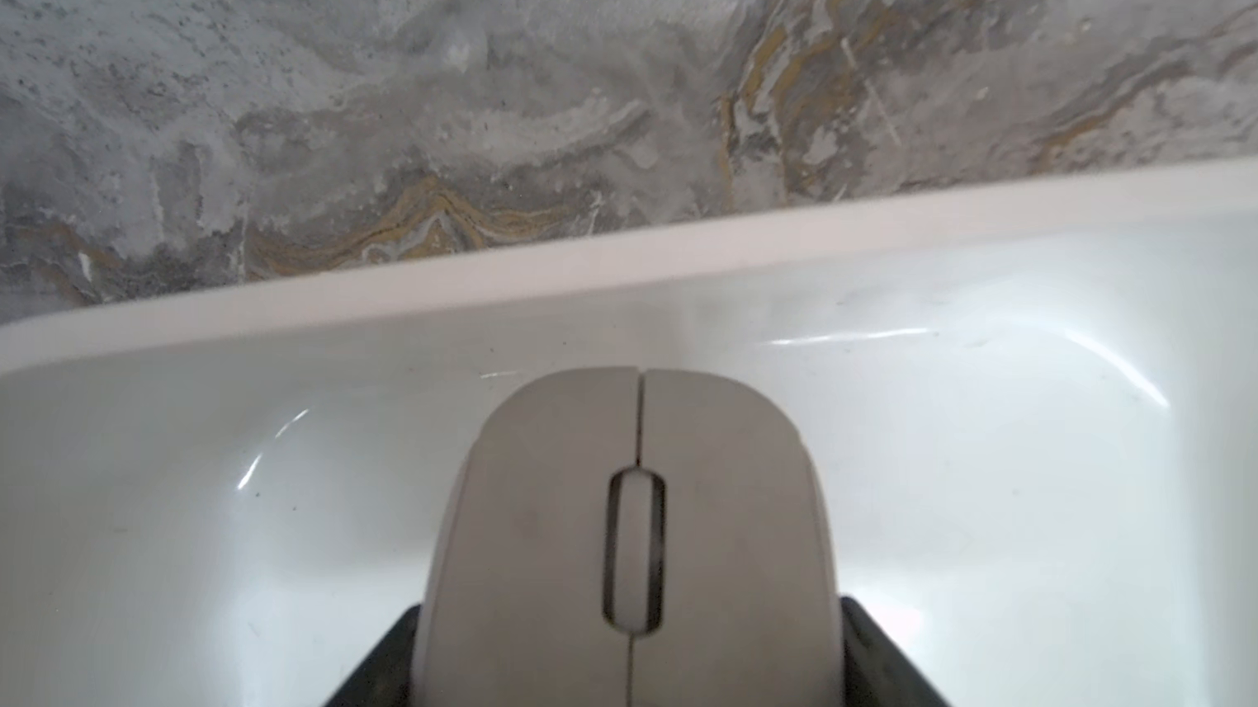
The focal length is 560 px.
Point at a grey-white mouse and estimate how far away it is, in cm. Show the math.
Location: (628, 633)
Edges: (430, 578), (833, 578)
Span in the image = 833 − 430 = 403 px
Actual span ≈ 5.6 cm
Depth = focal length × actual span / span in the image = 560 × 5.6 / 403 = 7.8 cm
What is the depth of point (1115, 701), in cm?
12.3
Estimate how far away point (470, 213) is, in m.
0.13
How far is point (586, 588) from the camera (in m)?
0.07
